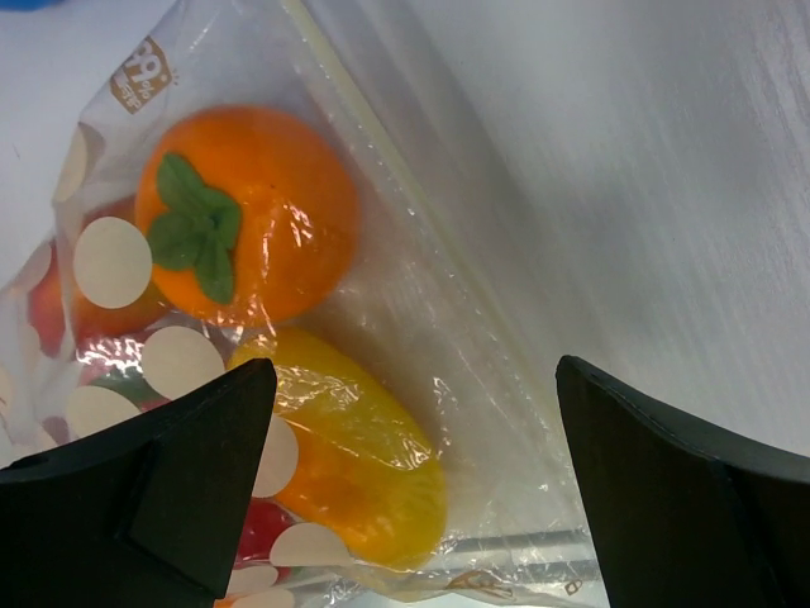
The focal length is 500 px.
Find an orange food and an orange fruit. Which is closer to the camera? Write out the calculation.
Orange food: pixel (257, 155), depth: about 15.5 cm
Orange fruit: pixel (367, 480), depth: about 18.7 cm
Comparison: 15.5 < 18.7
Closer to the camera: orange food
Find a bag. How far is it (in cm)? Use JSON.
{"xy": [243, 215], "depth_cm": 15.6}
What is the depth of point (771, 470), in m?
0.07
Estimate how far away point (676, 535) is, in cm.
8.1
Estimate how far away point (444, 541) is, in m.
0.23
